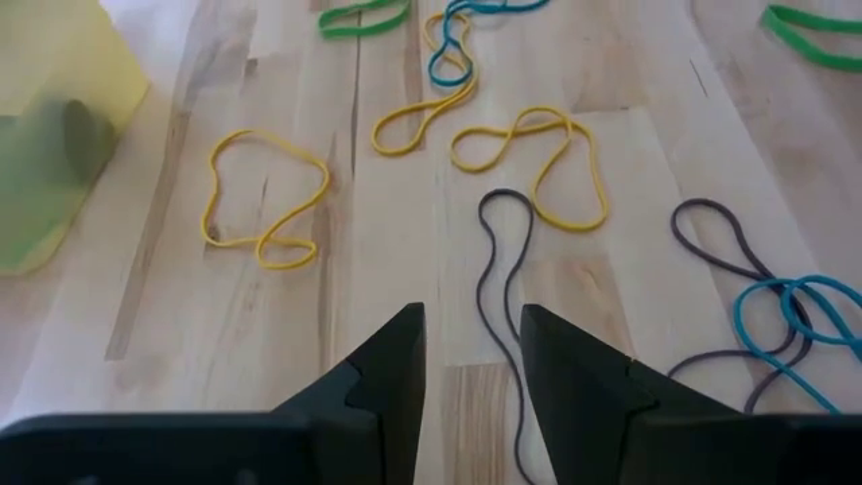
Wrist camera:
| the yellow bin near (73, 80) sideways correction | left: 0.234 m |
| fingertip advance needed to reach the yellow bin near (73, 80) | 0.188 m |
